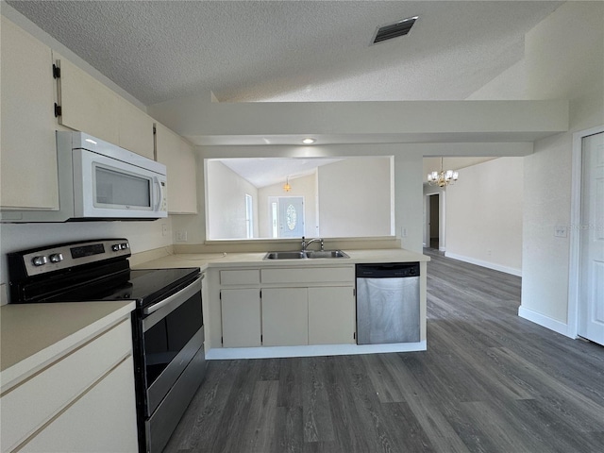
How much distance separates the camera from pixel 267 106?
242 cm

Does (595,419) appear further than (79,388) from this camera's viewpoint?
Yes

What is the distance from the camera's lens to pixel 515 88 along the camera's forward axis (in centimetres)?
409

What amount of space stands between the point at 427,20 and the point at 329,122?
1091 millimetres

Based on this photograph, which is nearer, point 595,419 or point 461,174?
point 595,419

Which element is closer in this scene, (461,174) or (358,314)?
(358,314)

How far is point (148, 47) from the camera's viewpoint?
1.73m

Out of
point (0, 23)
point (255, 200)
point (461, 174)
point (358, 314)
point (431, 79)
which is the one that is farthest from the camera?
point (255, 200)

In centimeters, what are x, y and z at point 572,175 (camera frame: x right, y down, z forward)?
(273, -52, 262)

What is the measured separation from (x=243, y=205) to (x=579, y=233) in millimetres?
5745

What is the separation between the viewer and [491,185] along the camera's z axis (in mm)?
5852

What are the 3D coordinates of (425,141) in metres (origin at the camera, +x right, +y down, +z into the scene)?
(1.33, -0.92, 2.80)

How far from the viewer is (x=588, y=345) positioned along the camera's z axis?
2469 millimetres

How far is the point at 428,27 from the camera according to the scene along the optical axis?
2.25m

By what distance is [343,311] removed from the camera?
235cm

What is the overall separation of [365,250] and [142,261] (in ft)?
7.13

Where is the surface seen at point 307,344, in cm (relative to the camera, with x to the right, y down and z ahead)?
(5, 107, 235)

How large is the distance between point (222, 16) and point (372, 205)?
531 cm

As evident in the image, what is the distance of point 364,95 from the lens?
3.71 metres

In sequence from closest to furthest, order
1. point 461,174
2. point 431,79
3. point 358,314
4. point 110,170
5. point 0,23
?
point 0,23
point 110,170
point 358,314
point 431,79
point 461,174

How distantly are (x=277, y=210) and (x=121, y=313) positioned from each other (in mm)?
8120

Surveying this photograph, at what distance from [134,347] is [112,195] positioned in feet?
2.58

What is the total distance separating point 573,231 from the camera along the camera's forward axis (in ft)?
8.59
